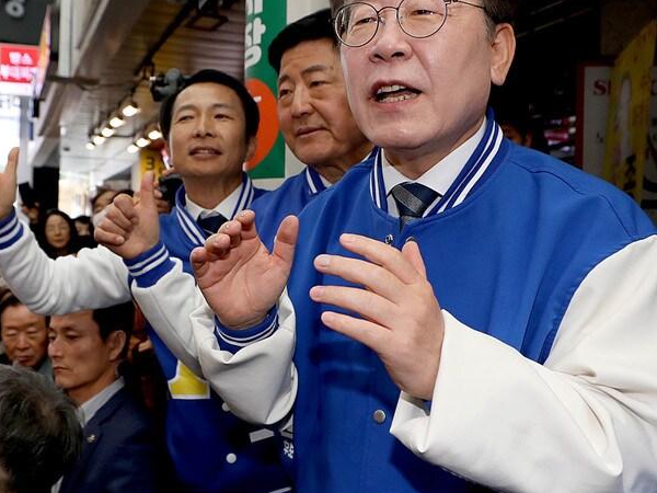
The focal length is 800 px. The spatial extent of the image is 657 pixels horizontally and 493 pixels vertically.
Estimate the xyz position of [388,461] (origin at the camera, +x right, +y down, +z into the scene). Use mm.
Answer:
(83, 314, 1168)

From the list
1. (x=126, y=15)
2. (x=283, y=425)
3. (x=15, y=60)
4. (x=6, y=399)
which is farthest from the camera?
(x=15, y=60)

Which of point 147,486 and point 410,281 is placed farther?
point 147,486

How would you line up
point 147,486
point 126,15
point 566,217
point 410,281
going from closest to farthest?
point 410,281, point 566,217, point 147,486, point 126,15

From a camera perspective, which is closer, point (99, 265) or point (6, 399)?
point (6, 399)

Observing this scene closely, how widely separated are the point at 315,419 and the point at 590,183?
1.83ft

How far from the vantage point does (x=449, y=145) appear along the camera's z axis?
4.12 ft

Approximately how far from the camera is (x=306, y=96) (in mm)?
2256

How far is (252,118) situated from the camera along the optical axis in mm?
2558

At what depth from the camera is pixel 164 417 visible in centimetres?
265

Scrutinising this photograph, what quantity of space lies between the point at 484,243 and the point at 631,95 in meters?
3.44

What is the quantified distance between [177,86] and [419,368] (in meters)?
1.94

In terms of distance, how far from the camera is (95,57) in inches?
401

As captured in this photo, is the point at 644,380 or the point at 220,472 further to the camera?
the point at 220,472

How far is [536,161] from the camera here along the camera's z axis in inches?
50.0

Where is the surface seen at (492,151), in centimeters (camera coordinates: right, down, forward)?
(25, -14, 127)

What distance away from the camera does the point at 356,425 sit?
1236 millimetres

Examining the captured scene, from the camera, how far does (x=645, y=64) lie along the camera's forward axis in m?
4.11

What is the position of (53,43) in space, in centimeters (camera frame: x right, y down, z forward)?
(-414, -304, 1167)

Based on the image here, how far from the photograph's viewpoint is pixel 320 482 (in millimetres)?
1290

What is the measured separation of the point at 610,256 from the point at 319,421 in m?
0.52

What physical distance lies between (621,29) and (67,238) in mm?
4478

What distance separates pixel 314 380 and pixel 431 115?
47 cm
